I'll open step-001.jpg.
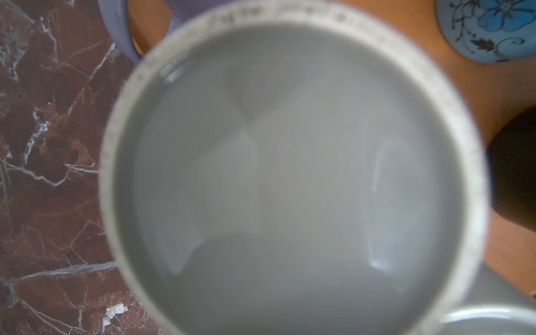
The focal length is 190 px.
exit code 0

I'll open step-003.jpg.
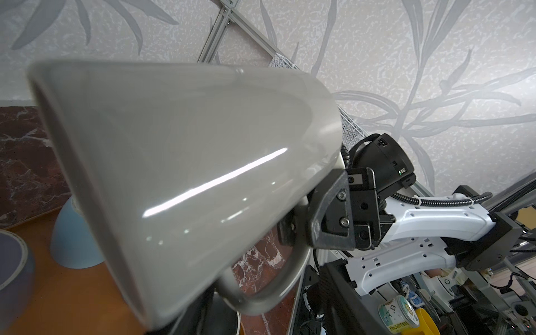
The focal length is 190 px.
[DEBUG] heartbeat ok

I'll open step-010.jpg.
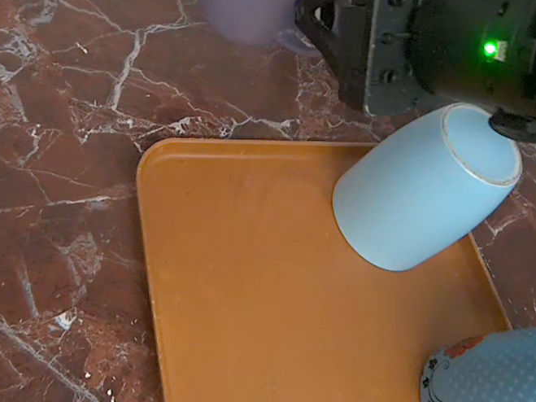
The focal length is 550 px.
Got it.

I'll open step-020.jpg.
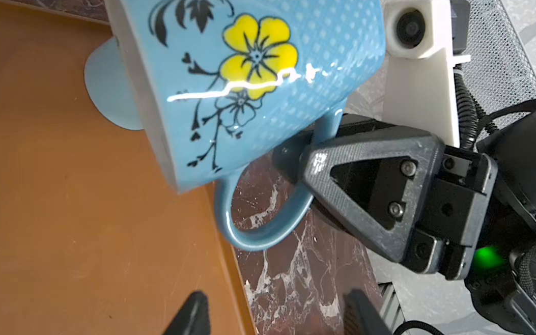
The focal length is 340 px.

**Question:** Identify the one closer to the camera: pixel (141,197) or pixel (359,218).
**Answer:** Pixel (359,218)

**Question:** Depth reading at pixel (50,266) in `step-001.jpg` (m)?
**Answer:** Around 0.213 m

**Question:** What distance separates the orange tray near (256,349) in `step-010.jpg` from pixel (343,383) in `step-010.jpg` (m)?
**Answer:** Around 0.062 m

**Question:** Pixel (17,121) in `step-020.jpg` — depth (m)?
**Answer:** Around 0.245 m

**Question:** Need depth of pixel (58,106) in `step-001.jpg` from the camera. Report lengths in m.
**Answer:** Around 0.172 m

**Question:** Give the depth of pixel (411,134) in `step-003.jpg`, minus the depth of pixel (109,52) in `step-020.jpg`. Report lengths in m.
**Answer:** 0.312 m

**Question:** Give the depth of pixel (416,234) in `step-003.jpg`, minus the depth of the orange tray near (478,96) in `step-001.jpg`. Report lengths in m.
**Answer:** 0.180 m

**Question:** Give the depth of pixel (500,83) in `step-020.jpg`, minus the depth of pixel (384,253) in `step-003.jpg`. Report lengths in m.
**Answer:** 0.200 m

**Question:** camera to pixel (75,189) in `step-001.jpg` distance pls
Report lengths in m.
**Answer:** Around 0.188 m

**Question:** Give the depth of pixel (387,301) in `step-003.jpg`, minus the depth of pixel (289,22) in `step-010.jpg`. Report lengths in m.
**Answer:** 0.319 m

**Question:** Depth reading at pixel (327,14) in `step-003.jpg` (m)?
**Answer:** Around 0.582 m

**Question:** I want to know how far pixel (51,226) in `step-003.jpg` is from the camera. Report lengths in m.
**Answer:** Around 0.288 m

